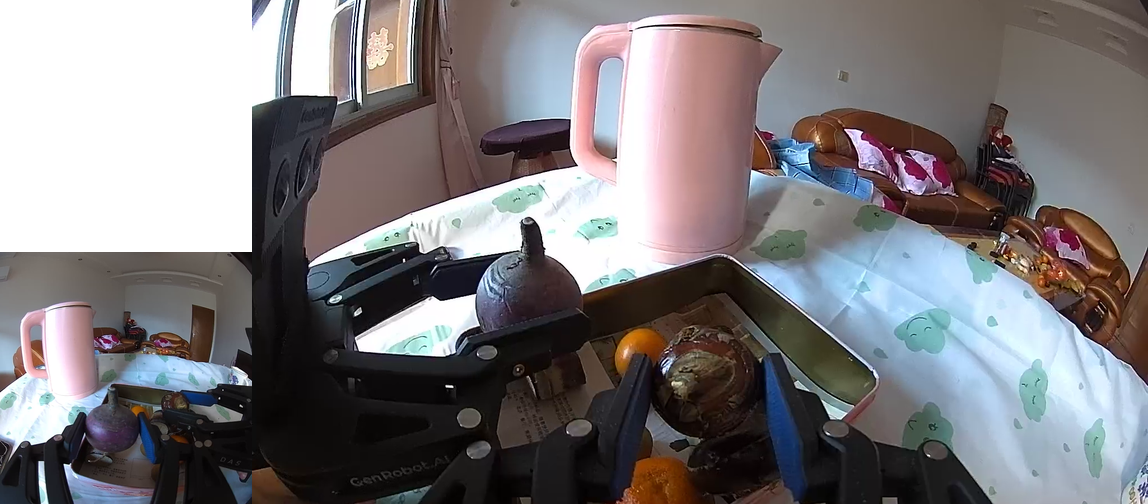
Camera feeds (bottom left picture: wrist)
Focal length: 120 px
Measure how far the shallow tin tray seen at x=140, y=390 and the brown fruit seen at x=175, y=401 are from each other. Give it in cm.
Around 12.6 cm
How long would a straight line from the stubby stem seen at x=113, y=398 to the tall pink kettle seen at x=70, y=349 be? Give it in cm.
Around 18.3 cm
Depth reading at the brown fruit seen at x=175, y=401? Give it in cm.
Around 13.3 cm
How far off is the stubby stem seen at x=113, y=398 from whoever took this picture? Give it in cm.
Around 9.7 cm
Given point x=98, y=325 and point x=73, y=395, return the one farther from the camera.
Point x=98, y=325
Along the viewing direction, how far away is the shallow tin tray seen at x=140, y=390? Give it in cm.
Around 25.5 cm
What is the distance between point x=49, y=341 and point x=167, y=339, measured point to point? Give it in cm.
Around 388.5 cm
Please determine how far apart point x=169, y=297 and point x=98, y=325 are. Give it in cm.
Around 278.7 cm
